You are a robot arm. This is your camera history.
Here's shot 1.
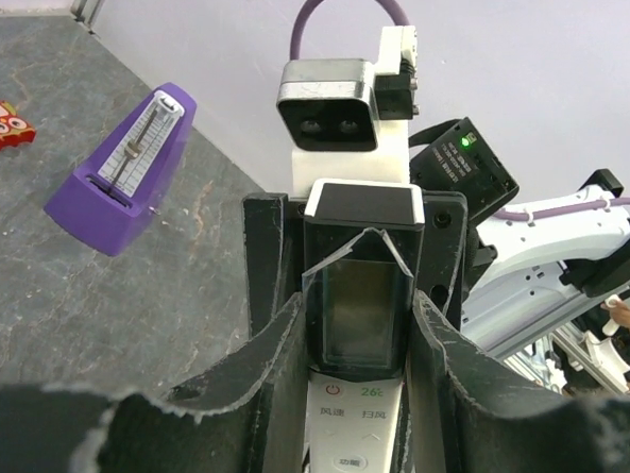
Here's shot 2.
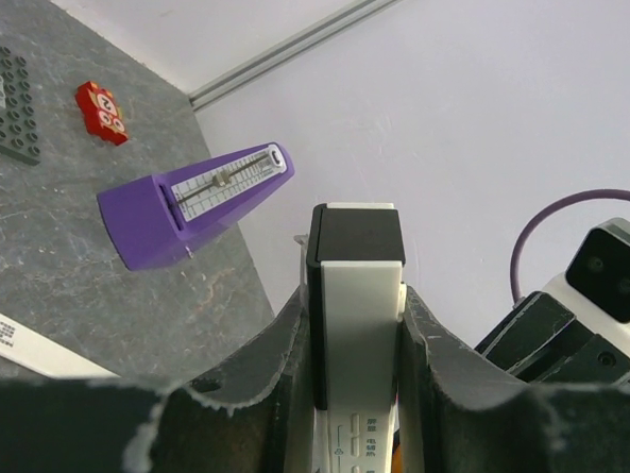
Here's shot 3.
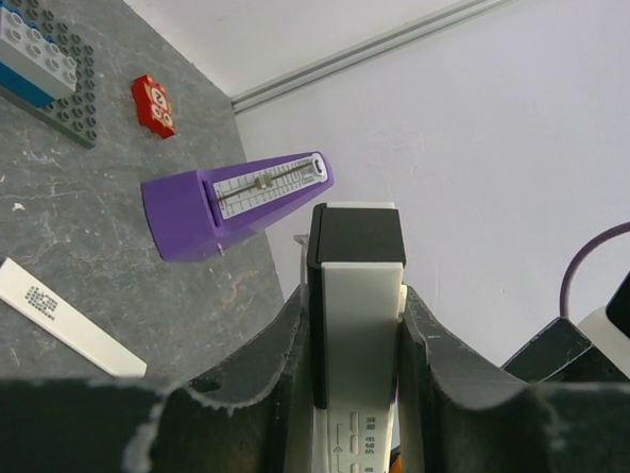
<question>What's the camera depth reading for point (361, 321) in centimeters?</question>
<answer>10.9</answer>
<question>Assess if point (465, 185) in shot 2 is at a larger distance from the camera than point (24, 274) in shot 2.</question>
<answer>yes</answer>
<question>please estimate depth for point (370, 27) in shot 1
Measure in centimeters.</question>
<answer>74.0</answer>
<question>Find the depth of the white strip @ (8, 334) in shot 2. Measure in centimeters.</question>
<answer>35.4</answer>
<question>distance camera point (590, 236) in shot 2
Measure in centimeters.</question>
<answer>22.9</answer>
